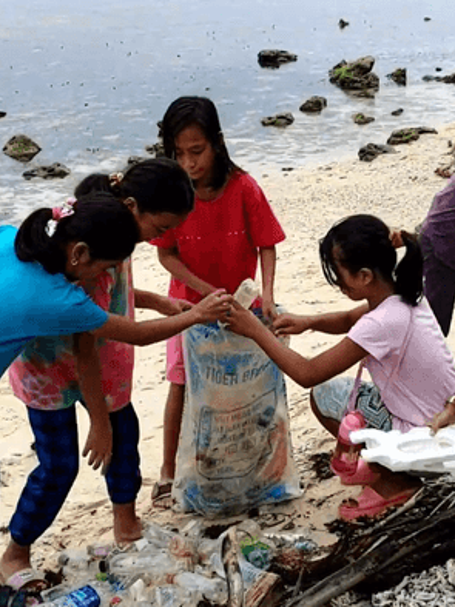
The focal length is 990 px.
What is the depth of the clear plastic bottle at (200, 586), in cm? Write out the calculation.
Edges: (173, 578), (227, 593)
Real span ≈ 19.8 cm
Span in the image = √((227 − 173)² + (593 − 578)²) = 56 px
Distance = focal length × real span / span in the image = 990 × 19.8 / 56 = 350.0 cm
